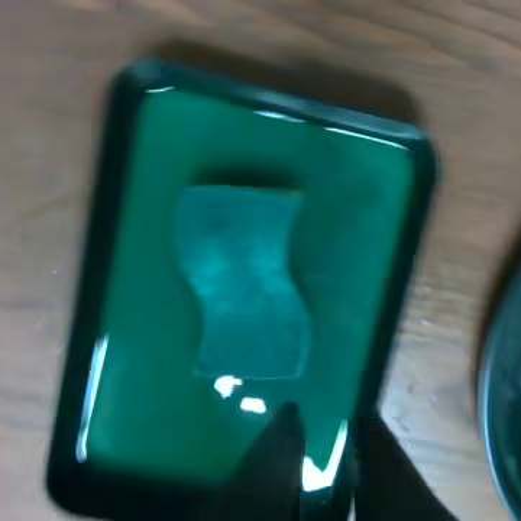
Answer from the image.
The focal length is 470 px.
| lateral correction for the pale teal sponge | left |
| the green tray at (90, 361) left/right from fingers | 5.9 inches to the left |
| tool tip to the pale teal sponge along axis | 6.8 inches |
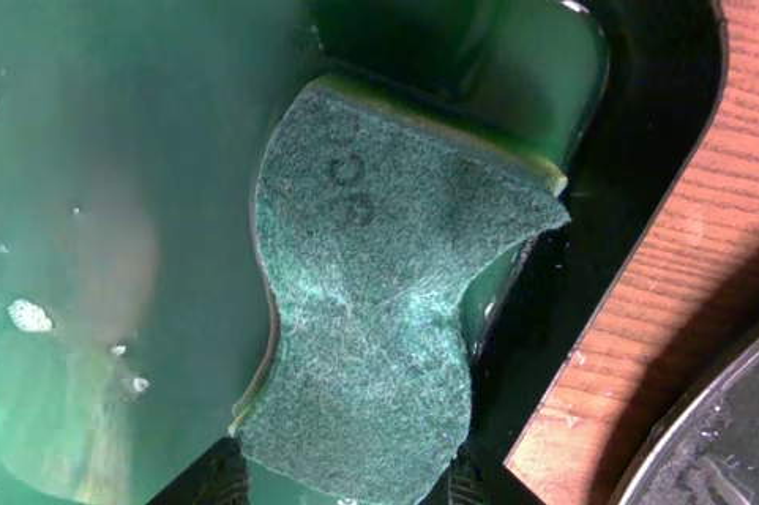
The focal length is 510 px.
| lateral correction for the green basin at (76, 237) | left |
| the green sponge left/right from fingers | 0.4 inches to the right |
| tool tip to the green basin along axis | 3.0 inches |
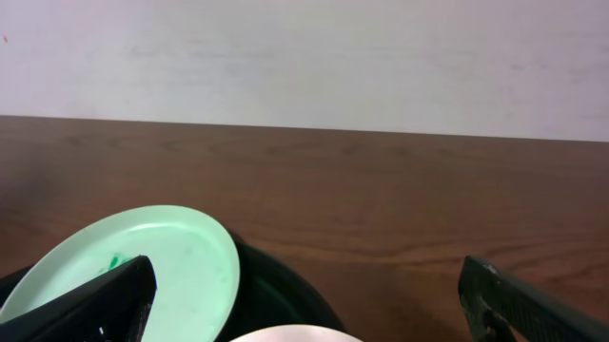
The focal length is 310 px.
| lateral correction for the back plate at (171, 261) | left |
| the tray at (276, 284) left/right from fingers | 1.0 inches to the left |
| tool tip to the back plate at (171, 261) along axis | 6.4 inches |
